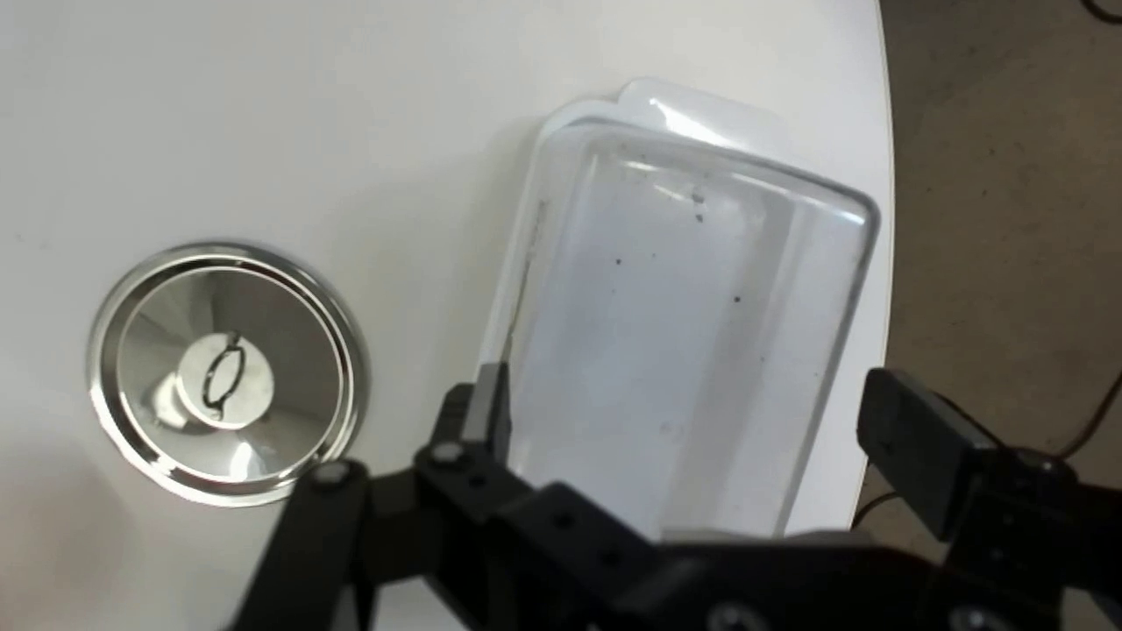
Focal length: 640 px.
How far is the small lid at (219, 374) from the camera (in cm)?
24.5
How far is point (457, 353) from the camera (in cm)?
24.1
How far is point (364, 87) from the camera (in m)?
0.22
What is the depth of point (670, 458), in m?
0.25
